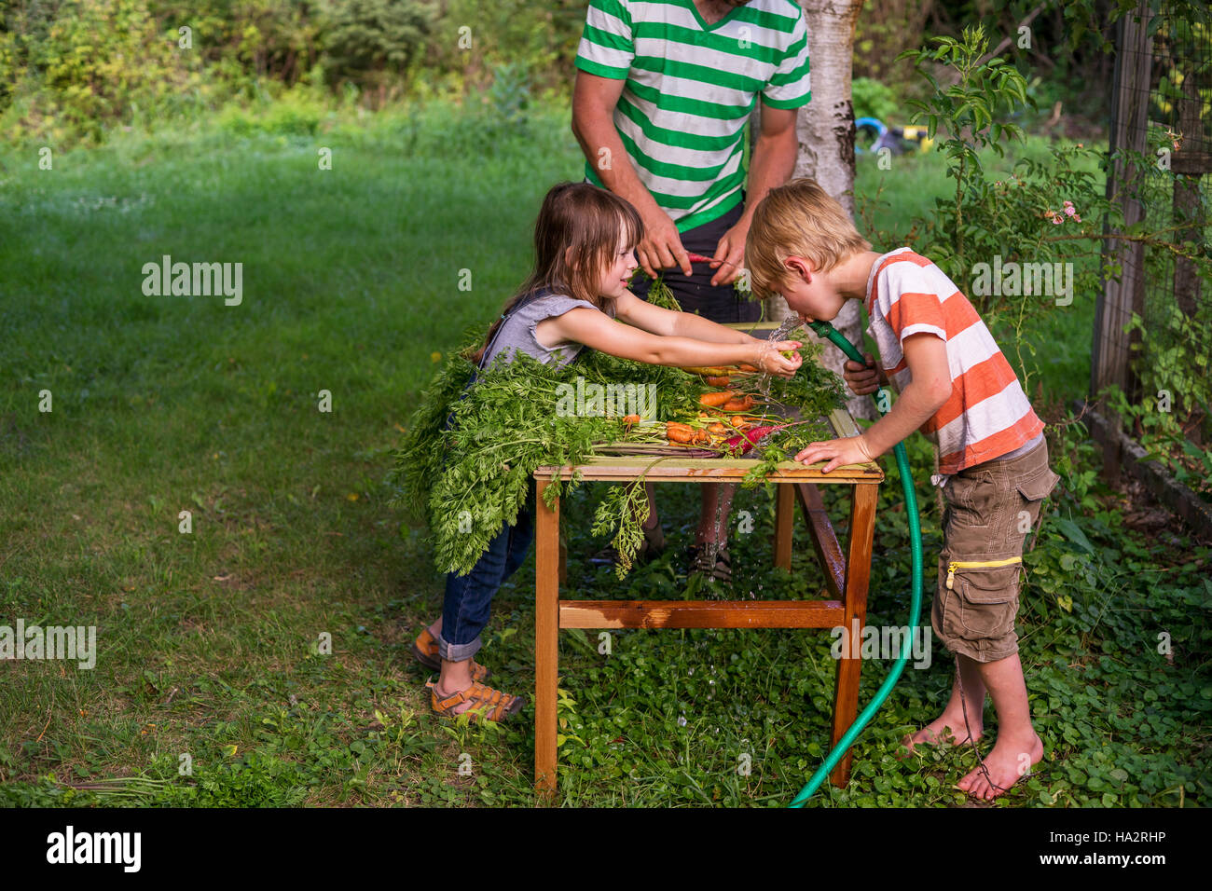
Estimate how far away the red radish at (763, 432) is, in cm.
277.0
